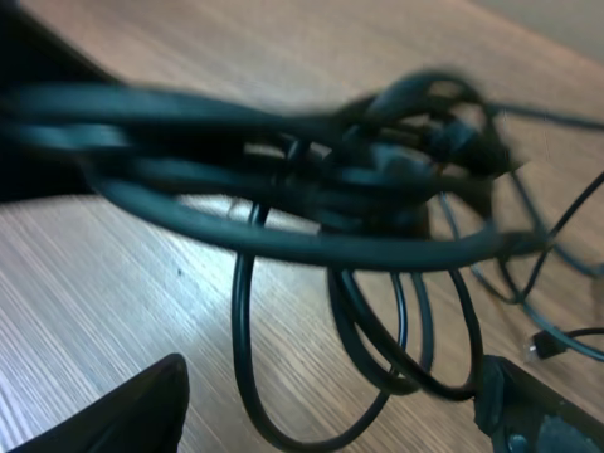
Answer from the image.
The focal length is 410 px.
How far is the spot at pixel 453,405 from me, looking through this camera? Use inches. 8.8in
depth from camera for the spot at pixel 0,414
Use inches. 9.8in
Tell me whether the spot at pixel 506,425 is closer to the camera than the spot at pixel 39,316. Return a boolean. True
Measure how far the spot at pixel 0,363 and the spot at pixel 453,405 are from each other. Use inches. 10.7in
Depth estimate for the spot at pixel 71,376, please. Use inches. 10.0in
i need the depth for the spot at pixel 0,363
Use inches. 10.4in
